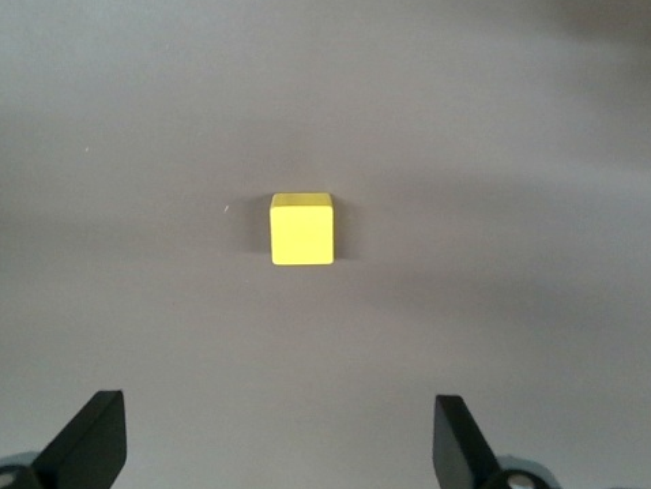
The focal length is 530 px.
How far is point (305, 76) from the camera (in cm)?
43.7
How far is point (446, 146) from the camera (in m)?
0.452
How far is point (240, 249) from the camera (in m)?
0.480
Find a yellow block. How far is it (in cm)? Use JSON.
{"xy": [303, 217], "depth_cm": 42.2}
